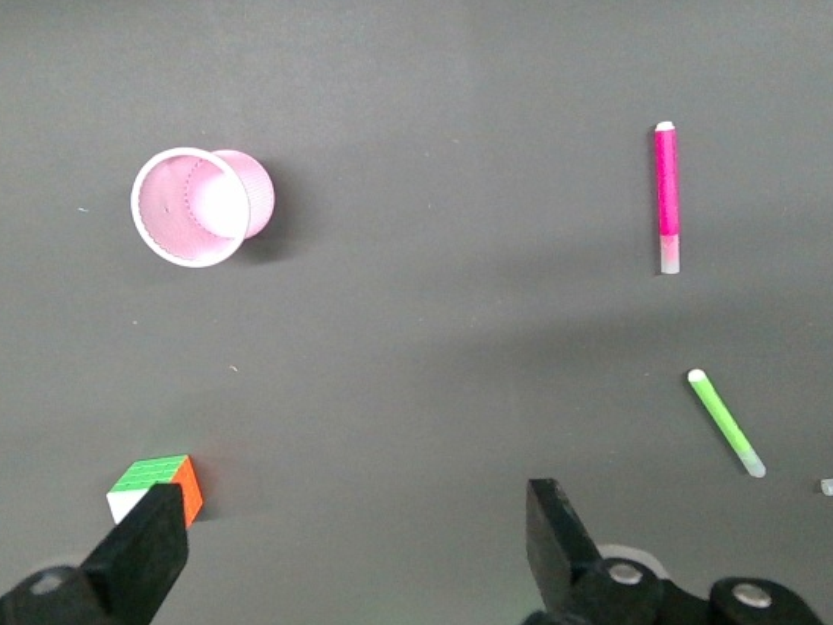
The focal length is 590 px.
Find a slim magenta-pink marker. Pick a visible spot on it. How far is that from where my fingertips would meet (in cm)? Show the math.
Where the fingertips would meet: pixel (358, 519), depth ~ 16.4 cm
Slim magenta-pink marker: pixel (666, 137), depth ~ 49.4 cm
Ahead = object depth - fingertip depth = 49.4 - 16.4 = 33.0 cm
Right of the fingertips ~ 23.9 cm
Down from the fingertips ~ -19.7 cm
Distance = sqrt(ahead**2 + right**2 + down**2) = sqrt(33.0**2 + 23.9**2 + (-19.7)**2) = 45.3 cm
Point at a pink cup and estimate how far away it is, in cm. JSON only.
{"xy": [199, 199], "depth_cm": 51.0}
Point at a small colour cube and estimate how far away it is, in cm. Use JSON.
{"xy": [172, 469], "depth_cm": 58.2}
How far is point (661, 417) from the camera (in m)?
0.572
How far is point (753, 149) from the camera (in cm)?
50.0
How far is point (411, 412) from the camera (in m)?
0.583
